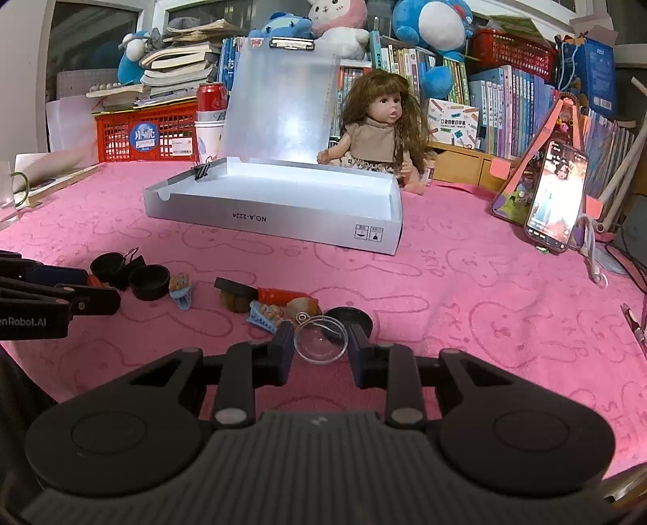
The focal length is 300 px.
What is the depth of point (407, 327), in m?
0.204
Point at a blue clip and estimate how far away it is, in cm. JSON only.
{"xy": [263, 317], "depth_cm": 18.3}
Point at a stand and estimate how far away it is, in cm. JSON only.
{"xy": [518, 186], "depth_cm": 42.2}
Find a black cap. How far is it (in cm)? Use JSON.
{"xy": [349, 317], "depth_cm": 19.7}
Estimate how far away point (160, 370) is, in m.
0.073
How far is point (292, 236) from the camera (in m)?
0.304
